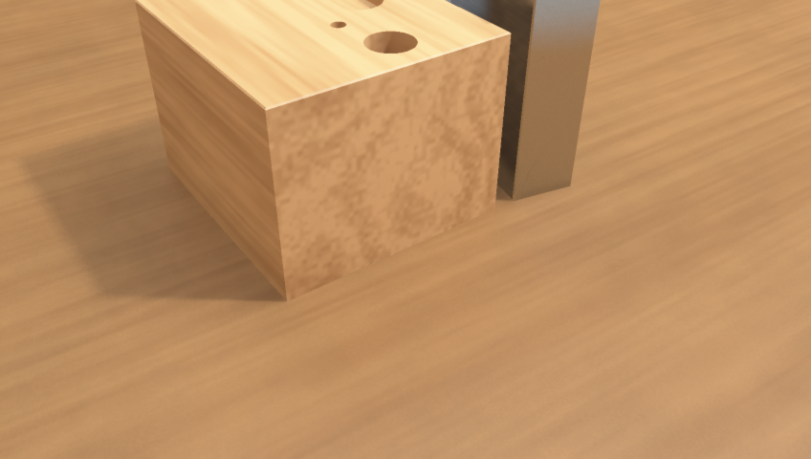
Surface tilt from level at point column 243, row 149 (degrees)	90
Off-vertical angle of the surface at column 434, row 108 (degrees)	0
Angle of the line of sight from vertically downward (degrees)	53
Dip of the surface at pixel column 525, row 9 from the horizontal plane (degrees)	90
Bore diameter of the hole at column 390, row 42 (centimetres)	1.6
